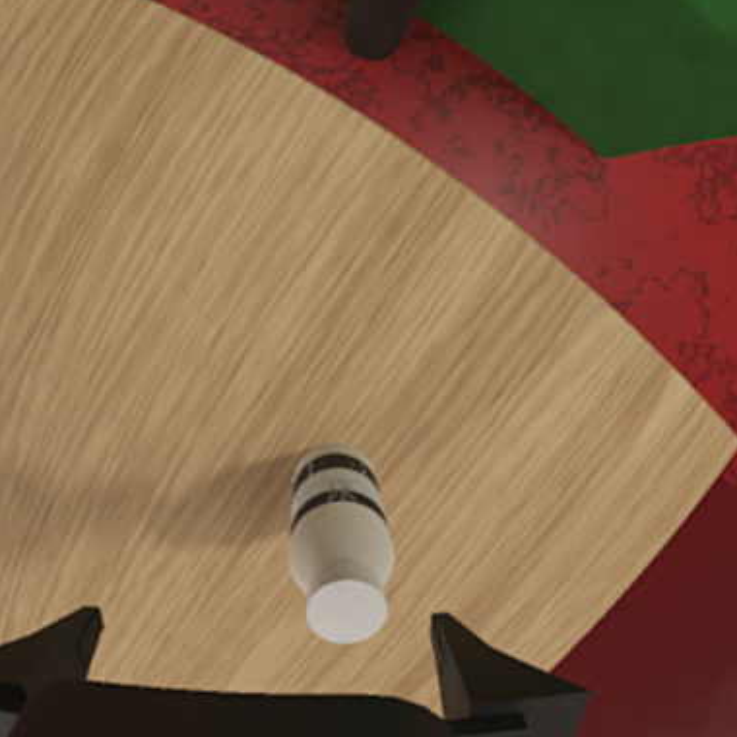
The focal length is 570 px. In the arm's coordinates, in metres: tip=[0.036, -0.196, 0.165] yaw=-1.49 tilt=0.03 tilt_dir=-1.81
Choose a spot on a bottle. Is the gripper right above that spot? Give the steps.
Bottle: pixel (340, 544)
Where the gripper would land: (284, 433)
Offset right in the image ≈ 0.025 m
Offset up in the image ≈ -0.012 m
Image right, in the arm's axes = (cos(yaw), sin(yaw)) = (cos(-1.49), sin(-1.49)) = (0.081, -0.997)
Image up, in the arm's axes = (-sin(yaw), cos(yaw)) = (0.997, 0.081)
Move = offset right × image right + offset up × image up = 0.025 × (0.081, -0.997) + (-0.012) × (0.997, 0.081) = (-0.010, -0.026) m
New position = tip + move = (0.036, -0.196) + (-0.010, -0.026) = (0.026, -0.222) m
Length of the move = √((-0.010)² + (-0.026)²) = 0.028 m
Lined up (within 0.02 m)? 0.028 ≥ 0.02, so no
